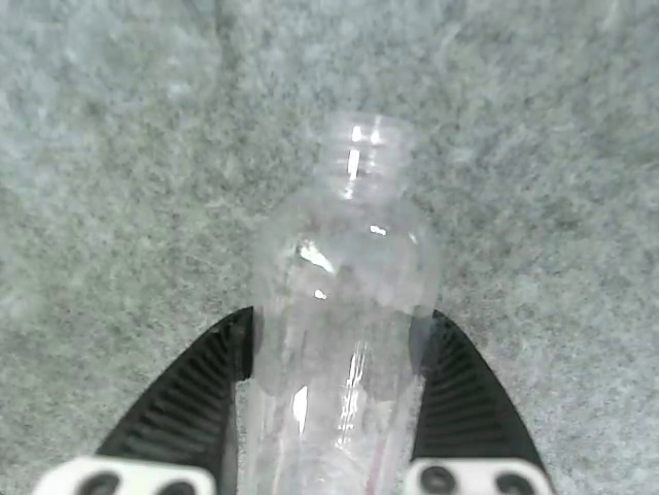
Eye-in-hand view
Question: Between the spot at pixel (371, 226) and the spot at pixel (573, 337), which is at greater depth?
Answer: spot at pixel (573, 337)

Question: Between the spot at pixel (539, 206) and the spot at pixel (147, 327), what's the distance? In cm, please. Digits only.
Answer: 11.3

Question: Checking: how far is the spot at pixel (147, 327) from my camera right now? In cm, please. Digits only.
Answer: 13.6

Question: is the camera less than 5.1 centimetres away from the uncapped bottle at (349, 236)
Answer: no

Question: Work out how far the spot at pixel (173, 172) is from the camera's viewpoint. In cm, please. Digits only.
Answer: 11.6

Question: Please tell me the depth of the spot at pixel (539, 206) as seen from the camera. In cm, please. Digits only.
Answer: 11.7

